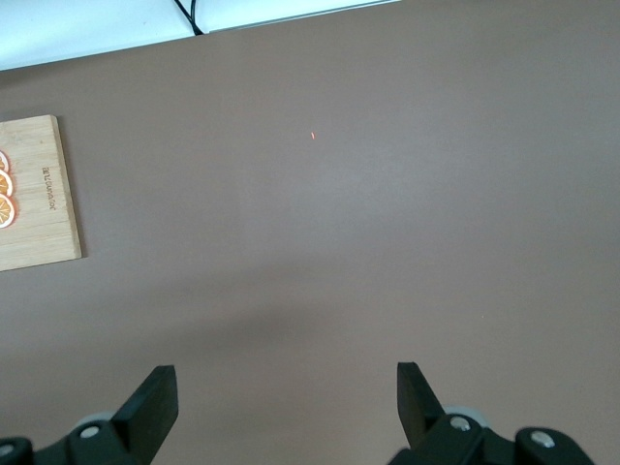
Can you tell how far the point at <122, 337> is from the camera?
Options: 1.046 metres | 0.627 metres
0.627 metres
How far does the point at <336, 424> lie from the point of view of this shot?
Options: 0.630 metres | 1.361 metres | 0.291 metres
0.630 metres
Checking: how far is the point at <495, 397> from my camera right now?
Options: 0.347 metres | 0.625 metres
0.625 metres
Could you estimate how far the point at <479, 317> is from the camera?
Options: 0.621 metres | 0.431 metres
0.621 metres
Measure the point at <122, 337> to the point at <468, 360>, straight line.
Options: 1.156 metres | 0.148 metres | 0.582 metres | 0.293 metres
0.582 metres
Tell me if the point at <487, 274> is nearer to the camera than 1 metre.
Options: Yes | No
Yes
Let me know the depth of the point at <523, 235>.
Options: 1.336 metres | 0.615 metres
0.615 metres
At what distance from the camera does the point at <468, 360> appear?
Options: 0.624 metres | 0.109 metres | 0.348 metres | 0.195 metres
0.624 metres
